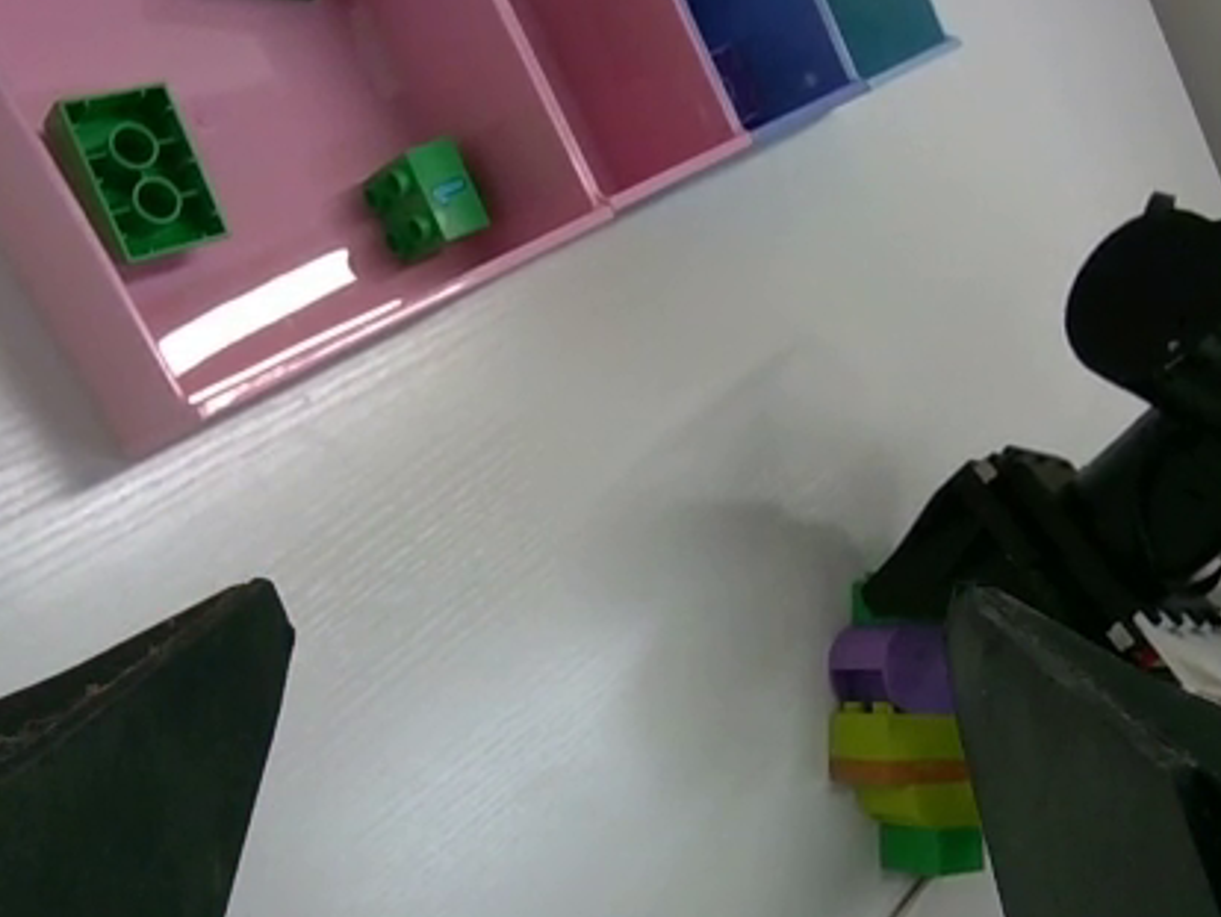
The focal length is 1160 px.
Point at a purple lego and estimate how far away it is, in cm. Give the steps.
Pixel: (883, 659)
Edge pixels: (890, 626), (890, 700)
Apparent size = 700 - 626 = 74 px
Actual size ≈ 3.0 cm
Distance from the camera = focal length × actual size / apparent size = 1160 × 3.0 / 74 = 47.0 cm
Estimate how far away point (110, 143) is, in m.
0.323
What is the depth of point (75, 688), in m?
0.107
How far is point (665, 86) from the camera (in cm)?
42.4
